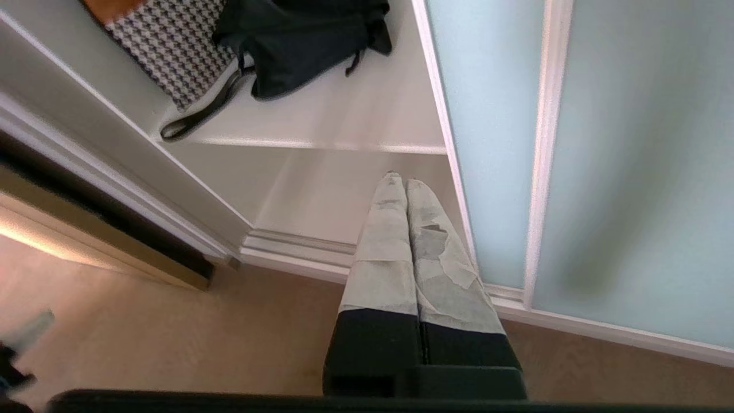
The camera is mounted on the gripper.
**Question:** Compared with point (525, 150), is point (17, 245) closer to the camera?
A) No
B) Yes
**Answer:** A

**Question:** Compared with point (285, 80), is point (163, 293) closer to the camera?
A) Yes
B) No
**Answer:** B

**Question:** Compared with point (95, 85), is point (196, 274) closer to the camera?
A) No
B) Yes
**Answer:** A

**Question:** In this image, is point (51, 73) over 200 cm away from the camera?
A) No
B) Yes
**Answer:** A

